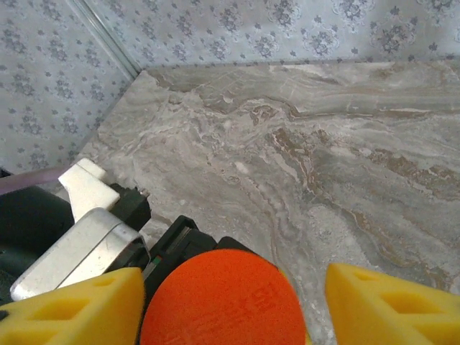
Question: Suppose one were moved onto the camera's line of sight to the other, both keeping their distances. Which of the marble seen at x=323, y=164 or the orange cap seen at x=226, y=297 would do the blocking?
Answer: the orange cap

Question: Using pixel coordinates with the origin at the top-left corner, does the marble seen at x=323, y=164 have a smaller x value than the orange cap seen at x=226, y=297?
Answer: no

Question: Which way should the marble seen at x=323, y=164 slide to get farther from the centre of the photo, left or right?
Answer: right

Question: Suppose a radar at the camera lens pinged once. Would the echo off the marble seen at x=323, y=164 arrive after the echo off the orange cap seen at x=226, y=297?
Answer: yes

